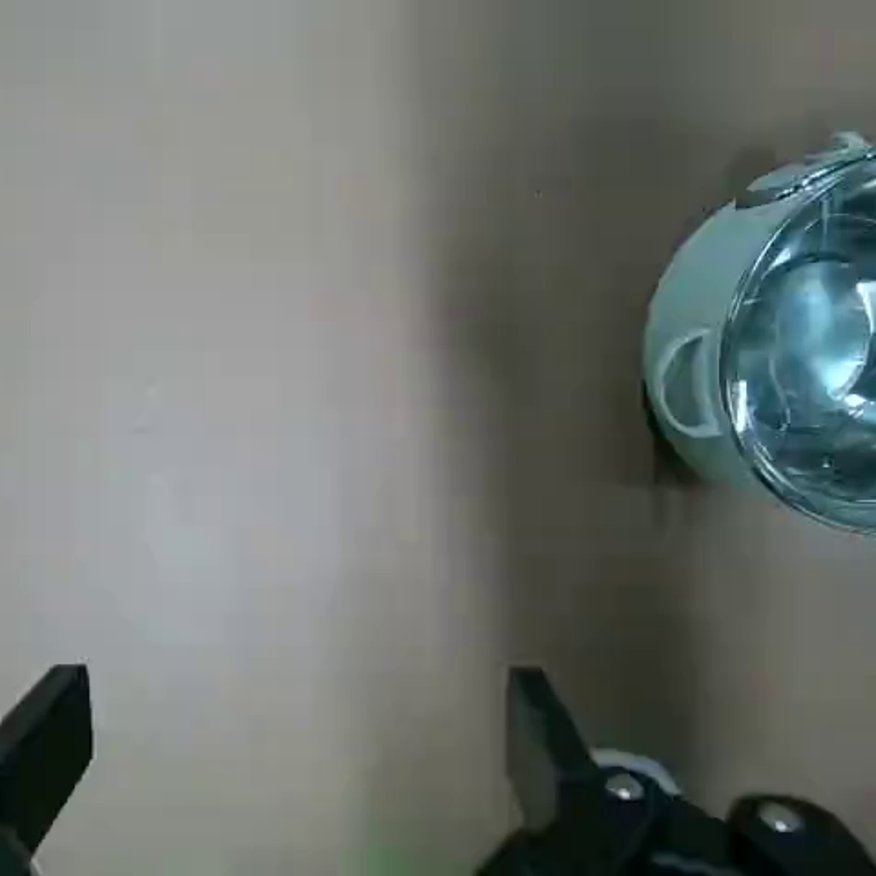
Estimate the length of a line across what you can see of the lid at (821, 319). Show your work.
Actual size: about 21.1 cm
Edges: (821, 188), (821, 517)
Size in the image = 517 - 188 = 329 px
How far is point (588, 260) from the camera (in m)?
0.561
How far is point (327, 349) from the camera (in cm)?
57.2
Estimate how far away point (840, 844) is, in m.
0.085
